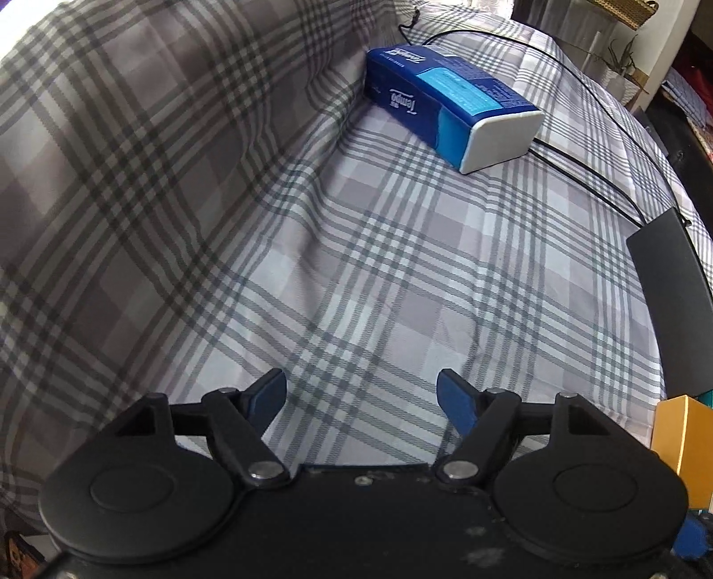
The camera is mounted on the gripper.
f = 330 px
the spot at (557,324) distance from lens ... 20.7 cm.
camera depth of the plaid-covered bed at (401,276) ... 21.6 cm.
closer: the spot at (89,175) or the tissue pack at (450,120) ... The spot at (89,175).
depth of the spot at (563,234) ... 24.7 cm.
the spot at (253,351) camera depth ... 18.6 cm.
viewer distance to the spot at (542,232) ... 24.5 cm.
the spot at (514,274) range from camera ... 22.3 cm.
